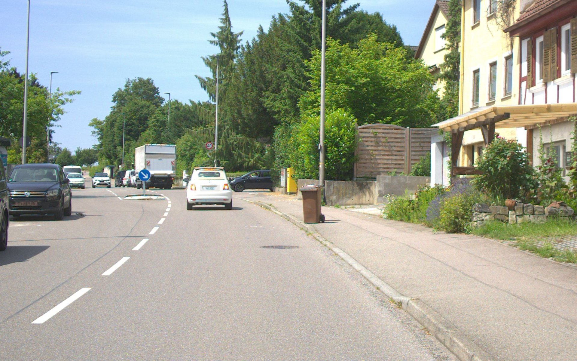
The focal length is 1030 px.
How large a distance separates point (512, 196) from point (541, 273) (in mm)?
6673

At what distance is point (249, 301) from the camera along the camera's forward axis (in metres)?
11.7

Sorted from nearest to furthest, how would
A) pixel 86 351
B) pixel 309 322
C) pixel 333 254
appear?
1. pixel 86 351
2. pixel 309 322
3. pixel 333 254

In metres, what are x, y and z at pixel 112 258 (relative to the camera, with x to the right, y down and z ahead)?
(-2.89, 1.35, 17.08)

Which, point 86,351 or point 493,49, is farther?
point 493,49

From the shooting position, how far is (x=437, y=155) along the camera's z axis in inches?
1453

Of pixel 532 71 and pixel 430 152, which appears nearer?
pixel 532 71

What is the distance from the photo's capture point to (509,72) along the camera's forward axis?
28541mm

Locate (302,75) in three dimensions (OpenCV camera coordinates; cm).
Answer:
(79, -508, 5206)

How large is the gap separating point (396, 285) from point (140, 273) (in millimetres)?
4021

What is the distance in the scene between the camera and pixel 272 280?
13793 mm

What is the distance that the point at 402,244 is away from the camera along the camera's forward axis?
18.2m

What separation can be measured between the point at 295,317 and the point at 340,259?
646cm

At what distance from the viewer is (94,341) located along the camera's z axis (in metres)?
8.99

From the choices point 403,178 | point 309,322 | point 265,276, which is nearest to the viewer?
point 309,322

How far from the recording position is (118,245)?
19.8 metres

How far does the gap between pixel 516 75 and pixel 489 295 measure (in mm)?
18075

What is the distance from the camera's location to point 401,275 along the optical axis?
13890mm

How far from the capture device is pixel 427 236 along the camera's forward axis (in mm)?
19293

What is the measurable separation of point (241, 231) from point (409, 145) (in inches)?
562

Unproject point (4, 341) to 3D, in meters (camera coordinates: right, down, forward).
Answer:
(-2.49, 1.44, 9.07)

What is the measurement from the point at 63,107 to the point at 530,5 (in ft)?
114

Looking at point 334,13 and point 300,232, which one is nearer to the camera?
point 300,232
